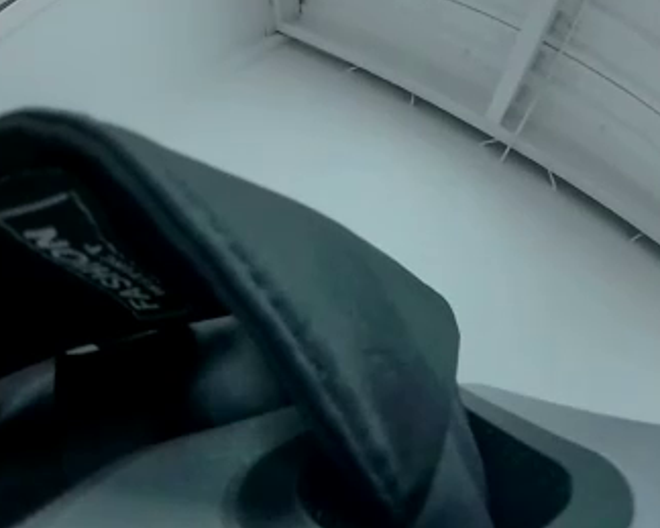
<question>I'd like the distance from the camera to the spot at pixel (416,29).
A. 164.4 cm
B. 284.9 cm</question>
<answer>A</answer>
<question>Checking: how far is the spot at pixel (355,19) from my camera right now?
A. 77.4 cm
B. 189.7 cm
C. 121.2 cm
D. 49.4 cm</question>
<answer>B</answer>
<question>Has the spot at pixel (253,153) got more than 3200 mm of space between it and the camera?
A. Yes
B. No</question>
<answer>B</answer>
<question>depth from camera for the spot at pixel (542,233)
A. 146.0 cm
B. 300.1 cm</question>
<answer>A</answer>
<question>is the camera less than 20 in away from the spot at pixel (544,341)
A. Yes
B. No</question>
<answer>B</answer>
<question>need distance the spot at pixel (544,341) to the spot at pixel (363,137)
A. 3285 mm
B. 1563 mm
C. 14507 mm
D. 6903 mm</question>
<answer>B</answer>
